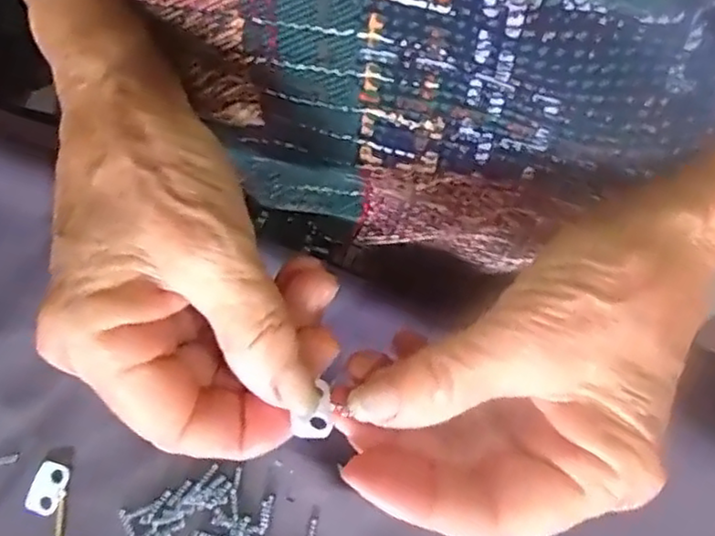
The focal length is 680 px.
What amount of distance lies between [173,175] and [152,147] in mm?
10

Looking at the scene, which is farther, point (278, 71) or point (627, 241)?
point (278, 71)

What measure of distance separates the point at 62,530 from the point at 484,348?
0.579ft

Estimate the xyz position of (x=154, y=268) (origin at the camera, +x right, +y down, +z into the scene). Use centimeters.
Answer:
(-5.5, 0.0, 18.5)

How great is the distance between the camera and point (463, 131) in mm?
228

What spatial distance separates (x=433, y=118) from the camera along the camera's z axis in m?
0.227

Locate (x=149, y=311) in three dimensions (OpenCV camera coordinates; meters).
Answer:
(-0.057, 0.012, 0.185)

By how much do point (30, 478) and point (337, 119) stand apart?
0.590 feet

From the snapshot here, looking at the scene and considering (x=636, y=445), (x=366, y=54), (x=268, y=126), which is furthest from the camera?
(x=268, y=126)

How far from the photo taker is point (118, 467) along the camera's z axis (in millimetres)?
268

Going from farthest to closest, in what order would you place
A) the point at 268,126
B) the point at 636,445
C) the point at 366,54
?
the point at 268,126 → the point at 366,54 → the point at 636,445

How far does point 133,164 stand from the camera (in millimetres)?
183

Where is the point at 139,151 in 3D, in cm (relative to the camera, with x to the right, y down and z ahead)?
(-6.0, -3.2, 18.4)

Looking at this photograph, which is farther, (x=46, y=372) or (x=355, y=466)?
(x=46, y=372)

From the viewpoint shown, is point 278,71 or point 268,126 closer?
point 278,71

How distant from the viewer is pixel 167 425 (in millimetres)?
190

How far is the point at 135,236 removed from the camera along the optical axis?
181mm

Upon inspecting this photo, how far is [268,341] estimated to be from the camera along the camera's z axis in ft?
0.620

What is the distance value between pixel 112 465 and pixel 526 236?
0.188 metres

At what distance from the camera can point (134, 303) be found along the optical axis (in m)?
0.183

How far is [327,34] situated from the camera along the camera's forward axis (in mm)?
209

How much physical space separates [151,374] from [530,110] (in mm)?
136
